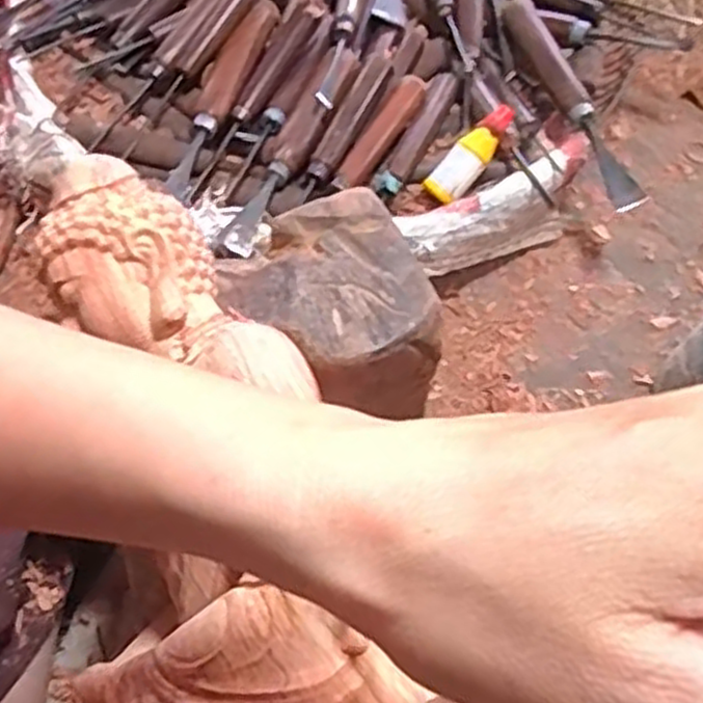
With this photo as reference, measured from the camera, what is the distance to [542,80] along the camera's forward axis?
1.880 ft

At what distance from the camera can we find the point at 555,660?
4.77 inches

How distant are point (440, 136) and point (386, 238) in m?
0.216

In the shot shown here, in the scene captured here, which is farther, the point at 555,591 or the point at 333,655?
the point at 333,655

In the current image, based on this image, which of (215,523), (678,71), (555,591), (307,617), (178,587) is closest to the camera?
(555,591)

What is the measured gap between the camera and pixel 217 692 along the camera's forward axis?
0.805ft

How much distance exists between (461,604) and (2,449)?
0.340ft

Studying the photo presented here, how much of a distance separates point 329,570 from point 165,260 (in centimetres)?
20.6

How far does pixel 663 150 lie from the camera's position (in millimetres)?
619

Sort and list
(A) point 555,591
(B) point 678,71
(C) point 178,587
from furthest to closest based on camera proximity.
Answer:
(B) point 678,71 > (C) point 178,587 > (A) point 555,591

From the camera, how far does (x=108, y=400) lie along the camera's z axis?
0.168m

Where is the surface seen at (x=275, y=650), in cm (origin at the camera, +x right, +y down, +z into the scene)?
(-2.5, 9.5, 25.0)

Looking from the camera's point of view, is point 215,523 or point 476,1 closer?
point 215,523

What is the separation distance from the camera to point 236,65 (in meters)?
0.551

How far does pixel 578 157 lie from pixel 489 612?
0.456 metres

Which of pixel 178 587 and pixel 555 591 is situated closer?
pixel 555 591

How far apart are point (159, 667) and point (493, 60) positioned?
50.2 centimetres

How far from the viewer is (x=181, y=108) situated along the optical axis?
56.7 centimetres

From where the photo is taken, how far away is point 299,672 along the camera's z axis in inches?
9.89

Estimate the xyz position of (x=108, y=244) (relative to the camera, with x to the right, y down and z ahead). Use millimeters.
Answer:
(-100, -44, 317)

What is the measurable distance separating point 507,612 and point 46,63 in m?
0.580

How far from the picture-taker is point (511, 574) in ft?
0.418

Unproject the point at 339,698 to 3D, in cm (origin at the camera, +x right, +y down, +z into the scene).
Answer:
(-0.4, 10.9, 24.9)
